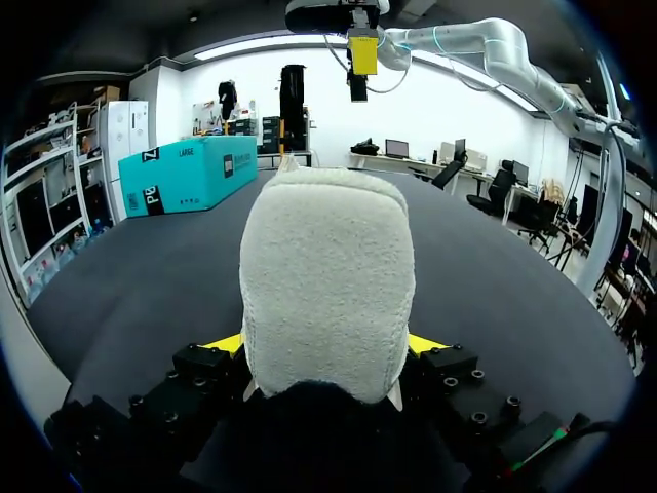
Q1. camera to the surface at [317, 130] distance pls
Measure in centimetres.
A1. 273 centimetres or so.

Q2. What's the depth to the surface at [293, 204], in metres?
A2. About 0.06 metres.

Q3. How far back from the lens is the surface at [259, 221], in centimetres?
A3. 6 centimetres from the camera.

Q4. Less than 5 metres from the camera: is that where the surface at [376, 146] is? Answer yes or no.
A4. Yes

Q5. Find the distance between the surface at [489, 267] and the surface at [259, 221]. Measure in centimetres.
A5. approx 30 centimetres

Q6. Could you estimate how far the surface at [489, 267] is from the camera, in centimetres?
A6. Maybe 24 centimetres.

